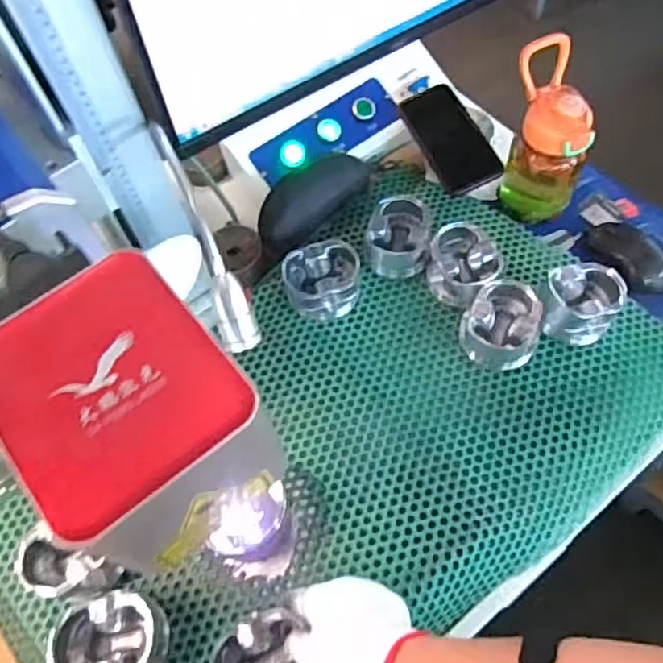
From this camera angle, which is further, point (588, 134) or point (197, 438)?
point (588, 134)

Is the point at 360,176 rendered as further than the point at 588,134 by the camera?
Yes

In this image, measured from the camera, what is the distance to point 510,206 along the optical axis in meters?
0.80

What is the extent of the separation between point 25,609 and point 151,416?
0.44 metres

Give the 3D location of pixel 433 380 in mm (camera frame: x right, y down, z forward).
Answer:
(111, 54, 683)

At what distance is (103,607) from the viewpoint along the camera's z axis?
0.55 m

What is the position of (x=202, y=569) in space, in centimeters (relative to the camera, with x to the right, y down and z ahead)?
(-12.3, 22.8, 60.6)

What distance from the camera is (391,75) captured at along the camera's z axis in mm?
861

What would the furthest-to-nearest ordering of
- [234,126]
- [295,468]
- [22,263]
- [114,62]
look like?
[295,468], [234,126], [114,62], [22,263]

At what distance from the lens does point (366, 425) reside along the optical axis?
66.2cm

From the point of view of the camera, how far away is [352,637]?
488mm

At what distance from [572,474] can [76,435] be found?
52.1 cm

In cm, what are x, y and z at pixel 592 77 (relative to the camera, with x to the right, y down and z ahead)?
(95.8, -93.1, 228.0)

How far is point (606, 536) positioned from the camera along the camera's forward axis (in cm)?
122.3

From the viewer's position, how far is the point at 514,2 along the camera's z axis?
1894mm

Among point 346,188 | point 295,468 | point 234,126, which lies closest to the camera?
point 234,126

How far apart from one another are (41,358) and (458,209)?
1.949ft

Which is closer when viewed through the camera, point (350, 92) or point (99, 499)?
point (99, 499)

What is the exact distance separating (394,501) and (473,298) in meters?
0.23

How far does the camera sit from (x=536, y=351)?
0.69 m

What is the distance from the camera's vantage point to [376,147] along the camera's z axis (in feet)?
2.72

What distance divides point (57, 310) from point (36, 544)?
379 millimetres

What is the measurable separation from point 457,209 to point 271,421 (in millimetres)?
353
